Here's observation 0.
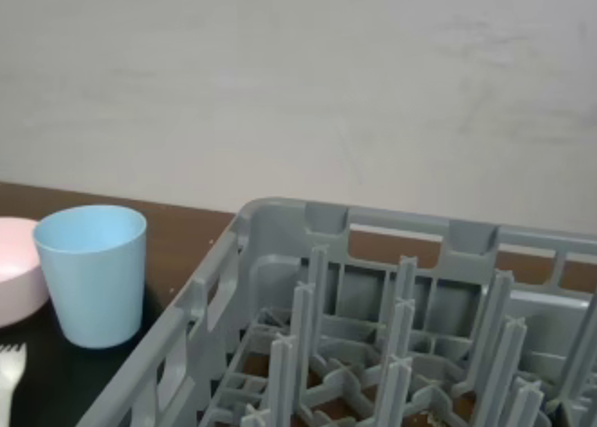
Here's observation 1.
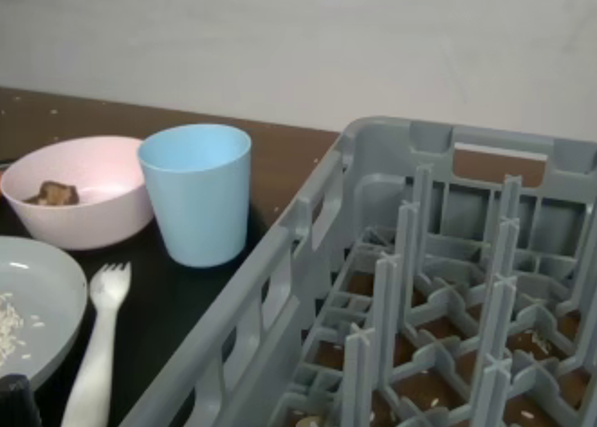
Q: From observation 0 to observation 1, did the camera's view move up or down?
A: down
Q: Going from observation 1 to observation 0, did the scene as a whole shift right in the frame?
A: no
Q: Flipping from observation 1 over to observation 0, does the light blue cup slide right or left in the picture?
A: left
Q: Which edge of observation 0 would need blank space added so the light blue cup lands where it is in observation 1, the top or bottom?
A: bottom
